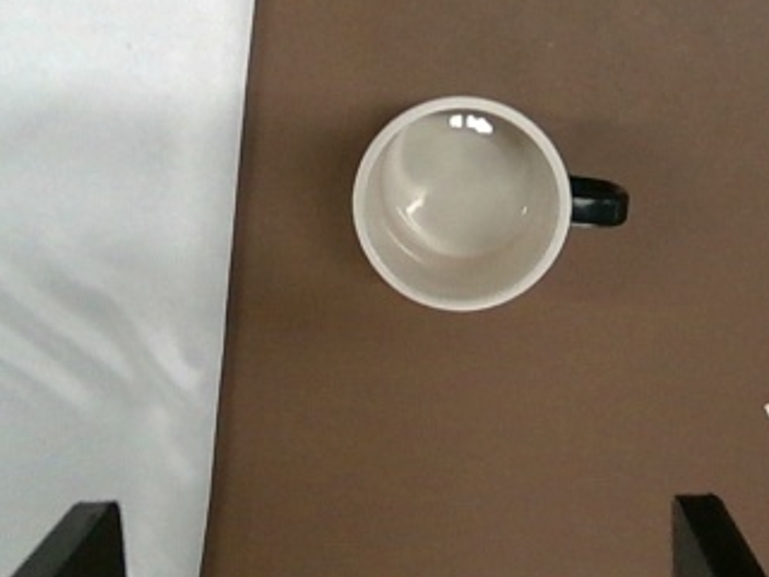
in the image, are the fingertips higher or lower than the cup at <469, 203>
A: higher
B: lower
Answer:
B: lower
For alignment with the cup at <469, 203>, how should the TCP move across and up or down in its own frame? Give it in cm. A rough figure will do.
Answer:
2 cm right and 1 cm up
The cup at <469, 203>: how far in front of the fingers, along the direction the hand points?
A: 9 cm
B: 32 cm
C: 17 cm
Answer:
B: 32 cm
